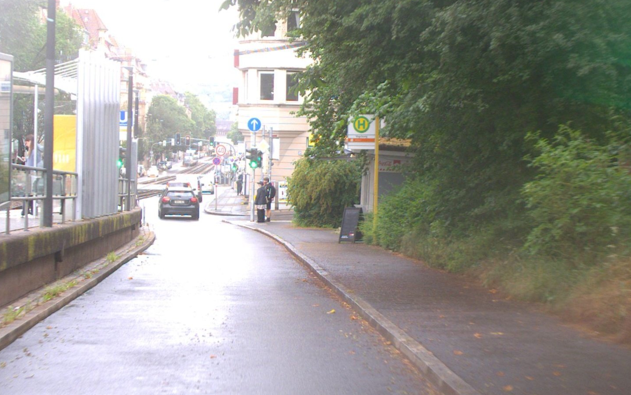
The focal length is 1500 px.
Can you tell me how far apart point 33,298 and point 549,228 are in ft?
24.7

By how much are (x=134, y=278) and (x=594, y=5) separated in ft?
30.6

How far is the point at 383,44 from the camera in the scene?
2138 cm

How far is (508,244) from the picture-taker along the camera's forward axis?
990 inches

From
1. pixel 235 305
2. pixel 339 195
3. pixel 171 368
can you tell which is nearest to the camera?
pixel 171 368

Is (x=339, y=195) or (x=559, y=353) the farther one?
(x=339, y=195)

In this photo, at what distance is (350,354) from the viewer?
13.9 metres

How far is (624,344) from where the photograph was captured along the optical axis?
552 inches

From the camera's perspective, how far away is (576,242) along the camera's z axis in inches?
737

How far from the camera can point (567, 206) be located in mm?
18898

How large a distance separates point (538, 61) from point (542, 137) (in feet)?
4.94

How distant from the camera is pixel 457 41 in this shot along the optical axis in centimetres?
2026

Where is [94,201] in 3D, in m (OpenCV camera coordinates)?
(-4.15, 0.07, 28.05)

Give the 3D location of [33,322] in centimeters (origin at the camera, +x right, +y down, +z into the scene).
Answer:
(-295, 131, 1564)

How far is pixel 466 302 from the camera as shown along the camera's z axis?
1931 centimetres

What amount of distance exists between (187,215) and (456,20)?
48301mm

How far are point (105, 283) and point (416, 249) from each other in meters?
10.9

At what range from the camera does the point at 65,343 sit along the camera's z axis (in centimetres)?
1465

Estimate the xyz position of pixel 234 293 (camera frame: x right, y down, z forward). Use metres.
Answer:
(-1.21, 1.41, 22.23)

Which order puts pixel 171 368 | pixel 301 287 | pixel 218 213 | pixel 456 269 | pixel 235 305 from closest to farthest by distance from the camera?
pixel 171 368 → pixel 235 305 → pixel 301 287 → pixel 456 269 → pixel 218 213

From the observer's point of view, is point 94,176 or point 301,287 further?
point 94,176

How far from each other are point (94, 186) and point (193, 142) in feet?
158

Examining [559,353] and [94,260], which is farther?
[94,260]
